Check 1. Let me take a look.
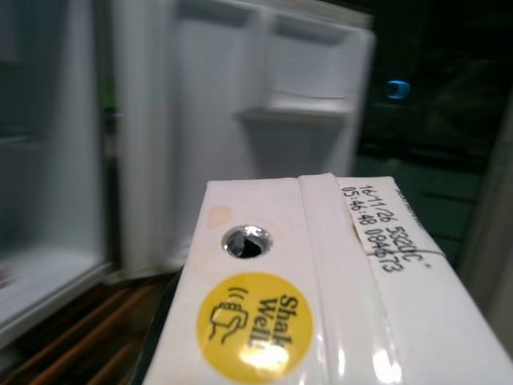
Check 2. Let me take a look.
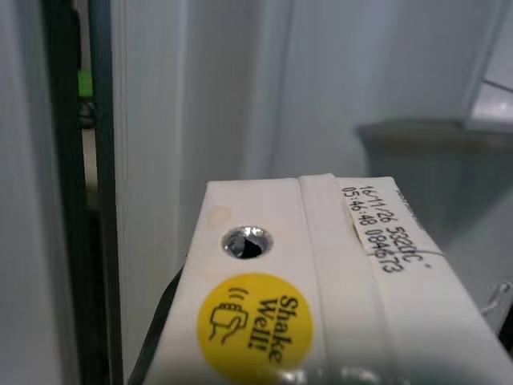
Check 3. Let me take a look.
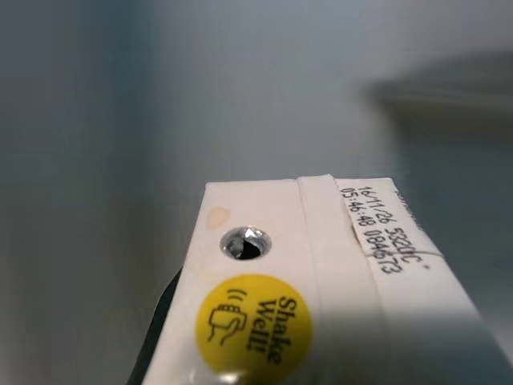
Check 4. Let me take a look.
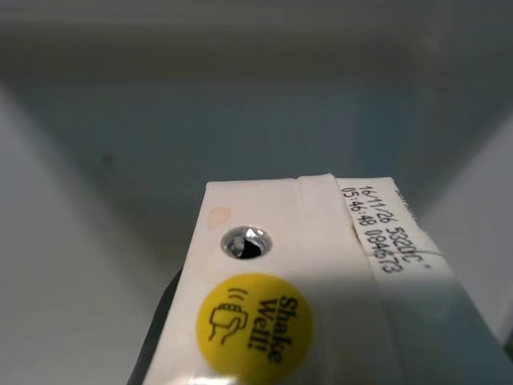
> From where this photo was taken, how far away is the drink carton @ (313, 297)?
~2.6 in.
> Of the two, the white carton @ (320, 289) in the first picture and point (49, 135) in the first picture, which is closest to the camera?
The white carton @ (320, 289) in the first picture.
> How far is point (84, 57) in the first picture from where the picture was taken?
~16.9 in.
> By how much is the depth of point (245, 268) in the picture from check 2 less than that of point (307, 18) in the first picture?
16.8 in.
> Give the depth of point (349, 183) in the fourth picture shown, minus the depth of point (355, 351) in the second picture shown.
0.9 in.
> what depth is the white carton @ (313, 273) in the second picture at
~2.4 in.
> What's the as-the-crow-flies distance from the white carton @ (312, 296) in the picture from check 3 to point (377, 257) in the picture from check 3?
~0.6 in.
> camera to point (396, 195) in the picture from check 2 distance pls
~3.1 in.
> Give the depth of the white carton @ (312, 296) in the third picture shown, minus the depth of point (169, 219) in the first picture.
-15.8 in.
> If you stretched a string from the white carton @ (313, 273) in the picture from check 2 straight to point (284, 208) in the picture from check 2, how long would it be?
~0.7 in.
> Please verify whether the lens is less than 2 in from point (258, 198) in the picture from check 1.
No.
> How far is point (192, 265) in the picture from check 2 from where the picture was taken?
~2.5 in.
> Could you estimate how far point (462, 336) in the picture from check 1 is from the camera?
~2.4 in.
